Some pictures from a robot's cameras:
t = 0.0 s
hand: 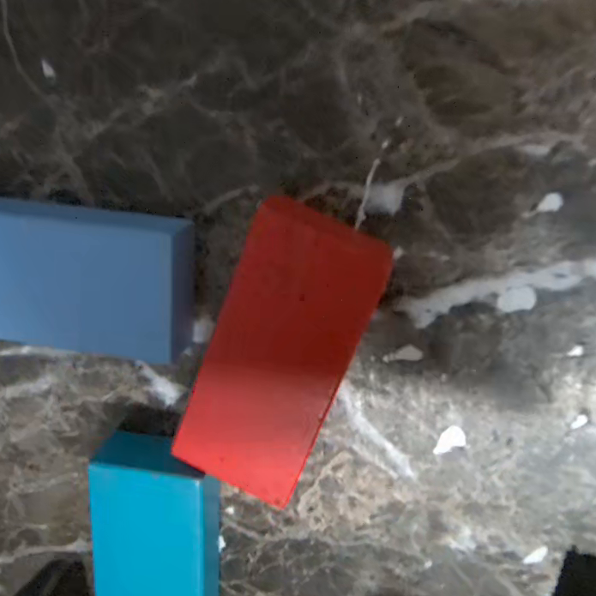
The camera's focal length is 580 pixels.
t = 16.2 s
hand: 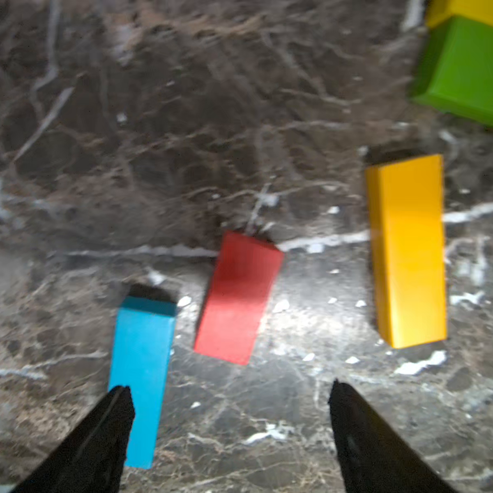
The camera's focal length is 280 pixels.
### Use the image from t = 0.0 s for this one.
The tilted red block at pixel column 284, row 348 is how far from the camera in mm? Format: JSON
{"answer_mm": 123}

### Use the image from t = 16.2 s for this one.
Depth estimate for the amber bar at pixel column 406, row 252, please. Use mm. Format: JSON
{"answer_mm": 135}

